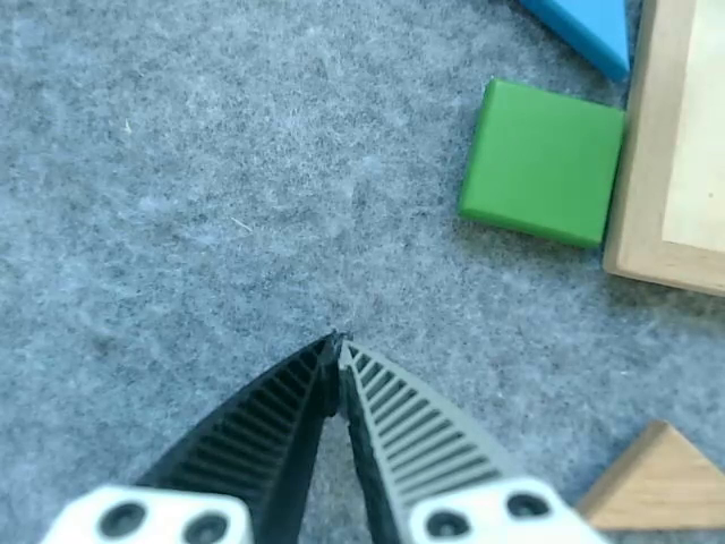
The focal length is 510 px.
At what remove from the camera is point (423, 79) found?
0.138 metres

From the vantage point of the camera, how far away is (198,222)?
13.5 centimetres

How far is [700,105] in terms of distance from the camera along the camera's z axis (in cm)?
13.1

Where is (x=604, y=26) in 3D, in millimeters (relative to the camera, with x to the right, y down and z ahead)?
(60, -62, 129)

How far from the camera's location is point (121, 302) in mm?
134

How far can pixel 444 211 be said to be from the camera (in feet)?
0.442

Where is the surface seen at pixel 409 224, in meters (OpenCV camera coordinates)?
(0.012, -0.013, 0.135)

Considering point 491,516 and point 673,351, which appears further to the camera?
point 673,351

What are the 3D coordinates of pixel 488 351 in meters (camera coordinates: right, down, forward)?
(0.032, 0.020, 0.132)

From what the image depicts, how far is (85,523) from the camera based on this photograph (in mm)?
68

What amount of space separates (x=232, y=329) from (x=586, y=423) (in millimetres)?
93

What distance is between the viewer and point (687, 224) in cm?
12.7

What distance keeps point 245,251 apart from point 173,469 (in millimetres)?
63

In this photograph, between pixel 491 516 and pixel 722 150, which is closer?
pixel 491 516

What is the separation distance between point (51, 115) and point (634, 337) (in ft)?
0.538

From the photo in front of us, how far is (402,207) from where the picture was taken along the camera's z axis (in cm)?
13.5

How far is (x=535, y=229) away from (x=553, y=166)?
0.053 feet

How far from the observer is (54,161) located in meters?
0.136

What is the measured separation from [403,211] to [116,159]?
78mm

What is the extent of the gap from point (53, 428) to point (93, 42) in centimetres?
10.3

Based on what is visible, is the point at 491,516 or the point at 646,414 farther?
the point at 646,414
